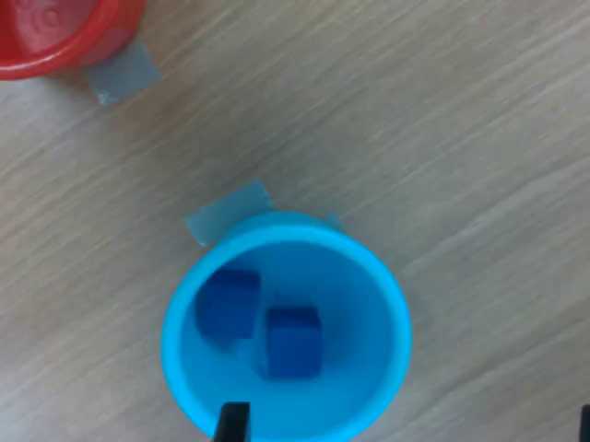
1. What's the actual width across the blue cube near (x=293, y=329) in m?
0.026
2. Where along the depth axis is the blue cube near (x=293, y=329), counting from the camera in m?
0.270
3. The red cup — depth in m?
0.257
